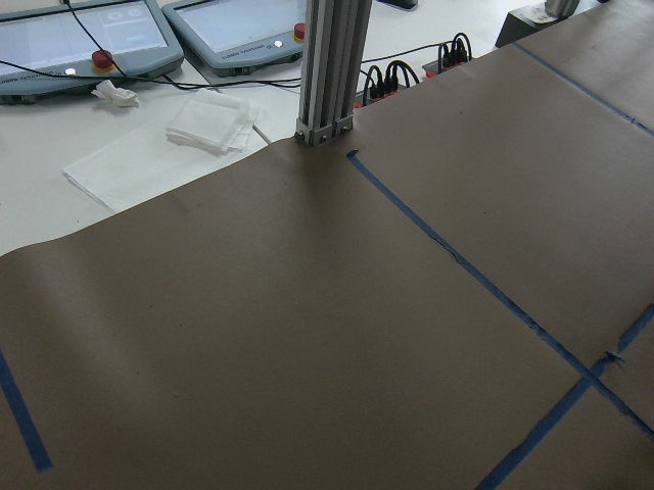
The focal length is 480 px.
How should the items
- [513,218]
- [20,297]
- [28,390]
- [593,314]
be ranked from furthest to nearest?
1. [513,218]
2. [593,314]
3. [20,297]
4. [28,390]

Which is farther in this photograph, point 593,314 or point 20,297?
point 593,314

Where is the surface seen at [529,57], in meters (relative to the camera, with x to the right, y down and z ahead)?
(0.318, -0.299, 0.745)

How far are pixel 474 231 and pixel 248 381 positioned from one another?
288 millimetres

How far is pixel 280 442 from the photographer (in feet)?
1.21

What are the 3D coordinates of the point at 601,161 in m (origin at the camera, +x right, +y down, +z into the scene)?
(0.353, -0.111, 0.612)

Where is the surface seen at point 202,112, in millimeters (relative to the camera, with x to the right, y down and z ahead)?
(-188, -204, 719)

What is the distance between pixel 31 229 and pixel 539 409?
0.59 metres

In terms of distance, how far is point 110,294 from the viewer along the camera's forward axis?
1.405 feet

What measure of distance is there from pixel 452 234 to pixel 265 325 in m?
0.23

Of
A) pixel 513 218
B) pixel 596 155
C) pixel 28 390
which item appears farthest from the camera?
pixel 596 155

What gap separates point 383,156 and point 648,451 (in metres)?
0.39

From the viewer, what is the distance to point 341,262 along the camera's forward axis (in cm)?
47.6

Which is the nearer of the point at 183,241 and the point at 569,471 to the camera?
the point at 569,471

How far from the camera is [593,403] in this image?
414 millimetres

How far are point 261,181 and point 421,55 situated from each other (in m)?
0.53

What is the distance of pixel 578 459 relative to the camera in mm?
384

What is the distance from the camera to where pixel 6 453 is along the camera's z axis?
344 mm

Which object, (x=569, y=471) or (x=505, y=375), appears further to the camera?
(x=505, y=375)

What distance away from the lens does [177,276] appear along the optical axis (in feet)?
1.46

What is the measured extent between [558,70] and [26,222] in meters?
0.78

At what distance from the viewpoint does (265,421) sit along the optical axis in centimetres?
37.7

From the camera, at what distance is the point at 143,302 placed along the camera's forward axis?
1.401ft
